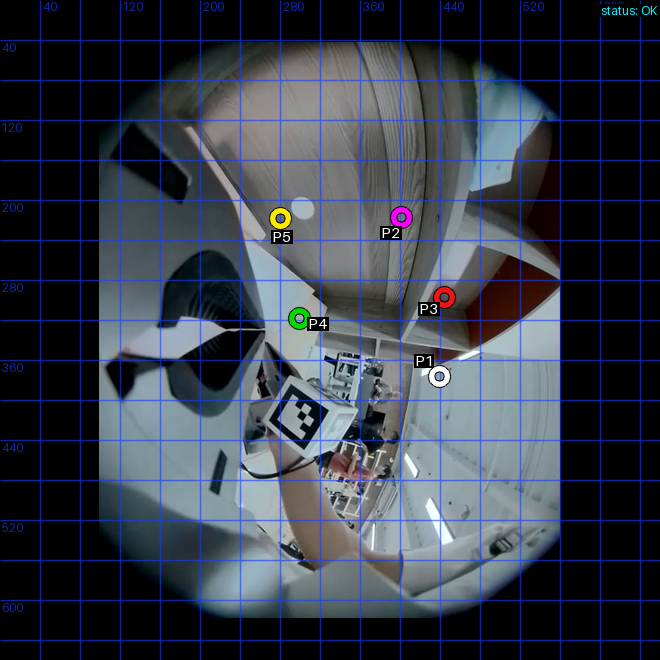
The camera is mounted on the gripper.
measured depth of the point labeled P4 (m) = 0.37
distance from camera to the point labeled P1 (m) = 2.89
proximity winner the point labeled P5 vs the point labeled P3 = point labeled P5
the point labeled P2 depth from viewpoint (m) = 0.18
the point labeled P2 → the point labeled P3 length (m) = 0.27
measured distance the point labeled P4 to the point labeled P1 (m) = 4.07
